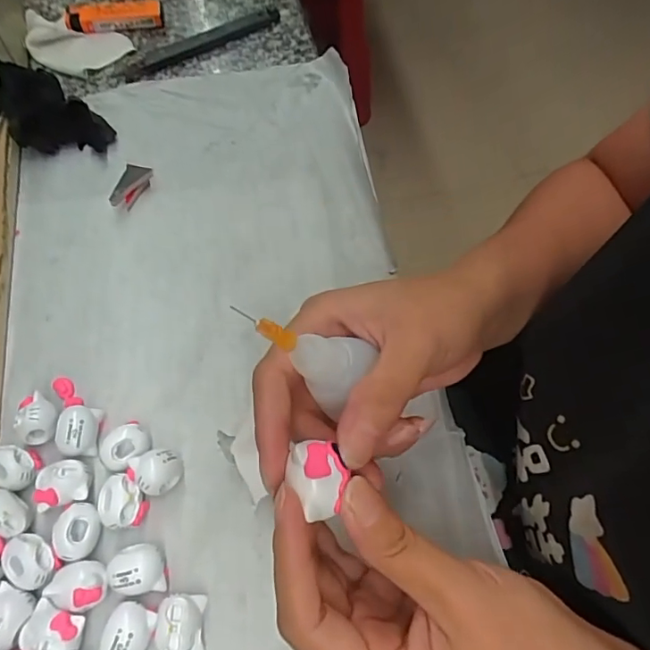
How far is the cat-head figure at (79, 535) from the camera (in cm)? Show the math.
Edge pixels: (75, 502), (75, 561)
Physical size ≈ 2.8 cm
Size in the image = 561 − 502 = 59 px
Focal length ≈ 520 px
Depth = focal length × physical size / size in the image = 520 × 2.8 / 59 = 24.7 cm
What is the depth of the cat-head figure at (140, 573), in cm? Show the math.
Edge pixels: (106, 570), (166, 571)
Physical size ≈ 2.8 cm
Size in the image = √((166 − 106)² + (571 − 570)²) = 60 px
Depth = focal length × physical size / size in the image = 520 × 2.8 / 60 = 24.3 cm
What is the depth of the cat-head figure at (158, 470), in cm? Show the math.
Edge pixels: (136, 484), (179, 456)
Physical size ≈ 2.6 cm
Size in the image = √((179 − 136)² + (484 − 456)²) = 51 px
Depth = focal length × physical size / size in the image = 520 × 2.6 / 51 = 26.5 cm
